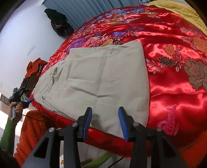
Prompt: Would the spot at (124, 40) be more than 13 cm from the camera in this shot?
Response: Yes

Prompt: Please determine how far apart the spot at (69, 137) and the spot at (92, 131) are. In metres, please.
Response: My estimate is 0.080 m.

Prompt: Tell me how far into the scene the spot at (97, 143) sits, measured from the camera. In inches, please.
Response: Close to 4.8 in.

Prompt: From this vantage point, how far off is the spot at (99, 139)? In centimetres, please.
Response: The depth is 12.0 cm.

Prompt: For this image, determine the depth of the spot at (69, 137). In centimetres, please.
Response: Roughly 5.7 cm.

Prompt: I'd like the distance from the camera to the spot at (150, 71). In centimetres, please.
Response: 13.4 cm from the camera.

